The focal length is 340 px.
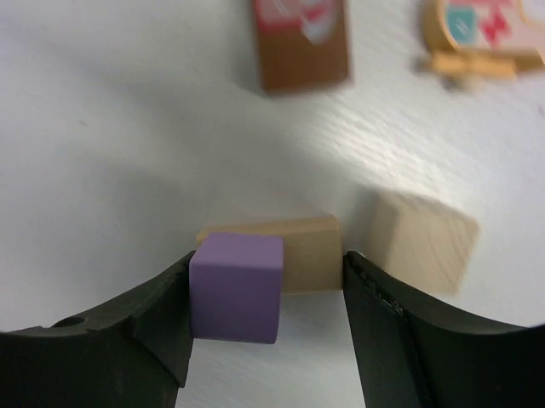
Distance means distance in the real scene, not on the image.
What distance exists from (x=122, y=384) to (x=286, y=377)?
11.4 cm

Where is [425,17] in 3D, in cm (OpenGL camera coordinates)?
(5.6, 7.1, -12.4)

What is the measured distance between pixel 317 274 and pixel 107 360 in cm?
8.8

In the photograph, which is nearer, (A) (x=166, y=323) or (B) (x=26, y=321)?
(A) (x=166, y=323)

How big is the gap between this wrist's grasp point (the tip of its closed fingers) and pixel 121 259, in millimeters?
70

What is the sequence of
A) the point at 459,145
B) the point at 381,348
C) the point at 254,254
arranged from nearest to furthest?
the point at 381,348
the point at 254,254
the point at 459,145

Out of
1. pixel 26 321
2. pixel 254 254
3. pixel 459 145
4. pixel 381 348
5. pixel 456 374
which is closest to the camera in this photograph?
pixel 456 374

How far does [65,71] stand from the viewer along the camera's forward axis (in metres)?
0.134

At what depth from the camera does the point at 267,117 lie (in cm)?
13.7

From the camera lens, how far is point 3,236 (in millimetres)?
152

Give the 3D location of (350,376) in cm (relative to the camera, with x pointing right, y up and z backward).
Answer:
(3.7, -8.5, -16.5)

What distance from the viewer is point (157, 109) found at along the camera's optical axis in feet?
0.450

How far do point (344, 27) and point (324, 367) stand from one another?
0.149 m

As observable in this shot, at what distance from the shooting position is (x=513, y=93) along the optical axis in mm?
133

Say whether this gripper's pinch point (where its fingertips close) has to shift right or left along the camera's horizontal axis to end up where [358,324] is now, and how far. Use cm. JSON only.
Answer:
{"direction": "right", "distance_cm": 3.2}

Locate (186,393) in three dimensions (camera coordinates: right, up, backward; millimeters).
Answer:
(-46, -96, -170)

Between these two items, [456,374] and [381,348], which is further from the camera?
[381,348]

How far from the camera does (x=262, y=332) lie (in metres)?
0.116

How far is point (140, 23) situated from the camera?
0.130 m

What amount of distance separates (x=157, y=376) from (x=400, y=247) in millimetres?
88

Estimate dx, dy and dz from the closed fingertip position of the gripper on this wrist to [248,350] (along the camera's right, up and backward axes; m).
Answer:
(-0.012, -0.047, -0.015)

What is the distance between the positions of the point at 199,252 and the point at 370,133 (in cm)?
8.3

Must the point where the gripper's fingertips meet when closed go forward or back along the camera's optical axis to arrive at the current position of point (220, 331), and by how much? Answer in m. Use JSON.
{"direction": "back", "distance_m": 0.033}

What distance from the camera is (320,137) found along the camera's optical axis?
13.9 centimetres

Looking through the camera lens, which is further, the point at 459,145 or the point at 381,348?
the point at 459,145

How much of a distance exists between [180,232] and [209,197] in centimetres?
2.1

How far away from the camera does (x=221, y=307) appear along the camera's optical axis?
11.4 cm
